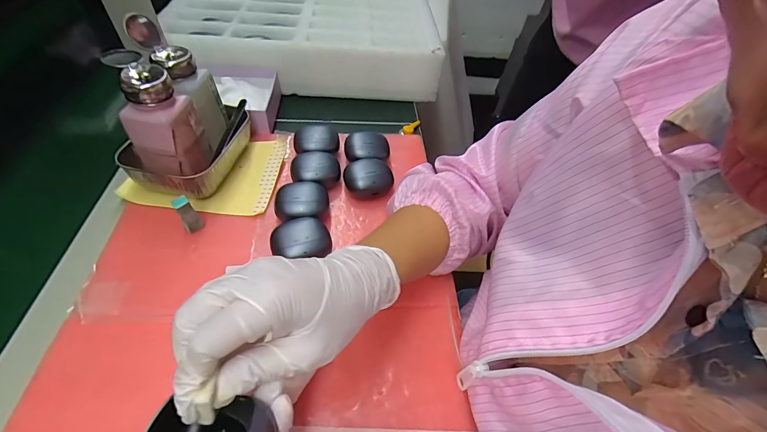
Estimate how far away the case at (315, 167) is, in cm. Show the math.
Endpoints: (290, 169), (340, 169)
Physical size ≈ 6.2 cm
Size in the image = 340 - 290 = 50 px
Focal length ≈ 350 px
Depth = focal length * physical size / size in the image = 350 * 6.2 / 50 = 43.4 cm
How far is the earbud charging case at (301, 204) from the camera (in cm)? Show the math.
Endpoints: (274, 201), (329, 201)
Physical size ≈ 5.9 cm
Size in the image = 329 - 274 = 55 px
Depth = focal length * physical size / size in the image = 350 * 5.9 / 55 = 37.5 cm
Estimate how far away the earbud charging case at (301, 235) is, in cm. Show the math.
Endpoints: (269, 239), (331, 236)
Physical size ≈ 6.1 cm
Size in the image = sqrt((331 - 269)^2 + (239 - 236)^2) = 62 px
Depth = focal length * physical size / size in the image = 350 * 6.1 / 62 = 34.4 cm
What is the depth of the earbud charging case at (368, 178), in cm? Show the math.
Endpoints: (343, 178), (394, 178)
Physical size ≈ 6.1 cm
Size in the image = 394 - 343 = 51 px
Depth = focal length * physical size / size in the image = 350 * 6.1 / 51 = 41.9 cm
